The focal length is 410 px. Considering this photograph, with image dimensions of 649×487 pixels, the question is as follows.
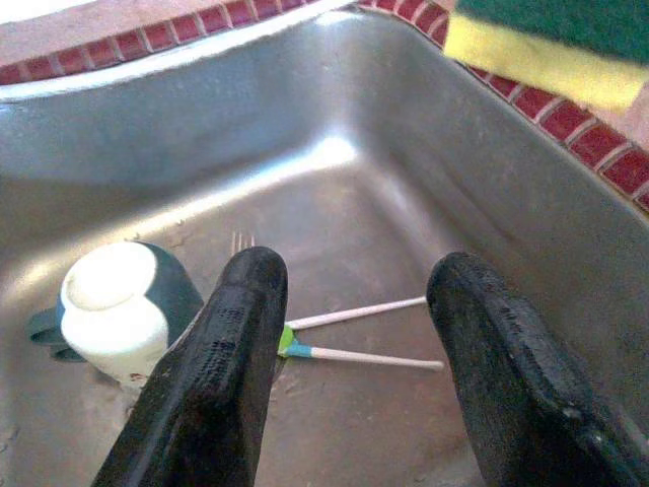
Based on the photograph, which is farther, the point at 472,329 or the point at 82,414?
the point at 82,414

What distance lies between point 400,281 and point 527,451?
260mm

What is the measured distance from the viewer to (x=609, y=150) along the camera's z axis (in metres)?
0.187

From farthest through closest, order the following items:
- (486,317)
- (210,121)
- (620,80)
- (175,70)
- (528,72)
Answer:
(210,121) → (175,70) → (528,72) → (620,80) → (486,317)

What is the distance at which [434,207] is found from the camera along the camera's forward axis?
0.329 metres

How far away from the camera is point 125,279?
0.242 meters

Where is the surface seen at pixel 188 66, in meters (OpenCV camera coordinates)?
(-0.092, -0.119, 0.273)

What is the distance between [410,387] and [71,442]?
23.5cm

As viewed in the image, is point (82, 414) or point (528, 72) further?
point (82, 414)

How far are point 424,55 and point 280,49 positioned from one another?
0.331 feet

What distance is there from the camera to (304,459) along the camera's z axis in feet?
0.850

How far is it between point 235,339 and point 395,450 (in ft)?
0.752

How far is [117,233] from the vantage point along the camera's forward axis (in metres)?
0.341

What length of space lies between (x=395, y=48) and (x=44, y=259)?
1.024 feet

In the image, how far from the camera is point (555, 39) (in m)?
0.194

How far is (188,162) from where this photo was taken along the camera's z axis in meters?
0.334

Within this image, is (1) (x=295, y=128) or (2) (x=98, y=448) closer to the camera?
(2) (x=98, y=448)

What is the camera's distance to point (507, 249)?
27.2 centimetres

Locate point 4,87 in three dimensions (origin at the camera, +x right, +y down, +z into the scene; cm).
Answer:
(-20.0, -9.7, 25.4)

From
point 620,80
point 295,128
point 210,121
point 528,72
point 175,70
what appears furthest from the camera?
point 295,128

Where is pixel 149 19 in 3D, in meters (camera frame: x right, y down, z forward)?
(-0.125, -0.159, 0.287)

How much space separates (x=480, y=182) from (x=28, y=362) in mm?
352

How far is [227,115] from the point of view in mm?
315
